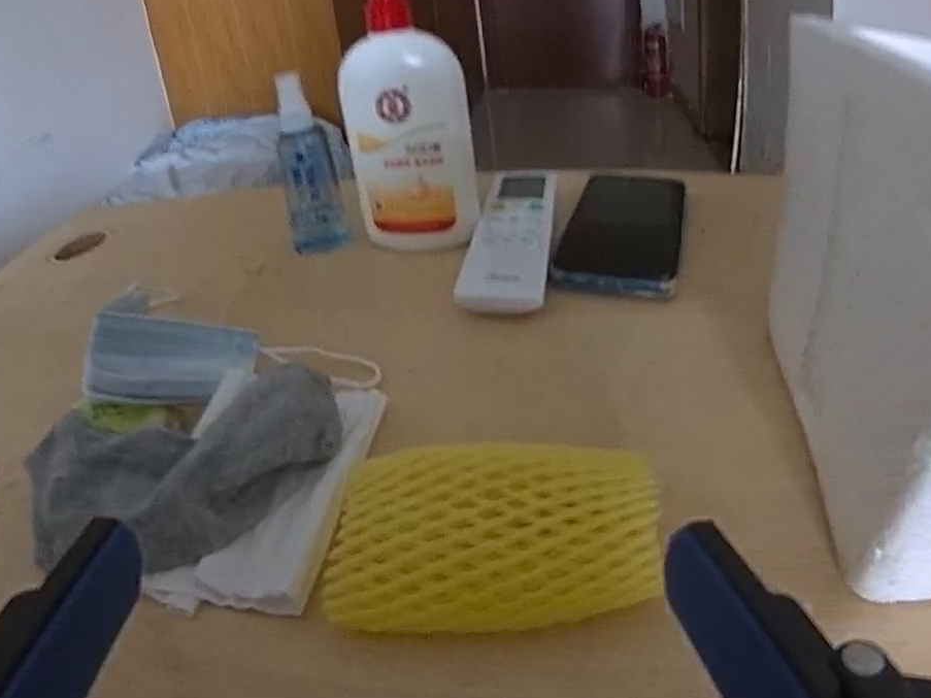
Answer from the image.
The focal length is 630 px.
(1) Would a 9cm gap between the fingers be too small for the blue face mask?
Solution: No
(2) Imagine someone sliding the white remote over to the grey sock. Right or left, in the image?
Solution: left
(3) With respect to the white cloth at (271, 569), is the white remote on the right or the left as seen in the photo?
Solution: right
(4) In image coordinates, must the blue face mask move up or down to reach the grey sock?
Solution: down
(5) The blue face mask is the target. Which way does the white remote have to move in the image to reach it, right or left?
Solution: left
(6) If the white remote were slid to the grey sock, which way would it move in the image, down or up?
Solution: down
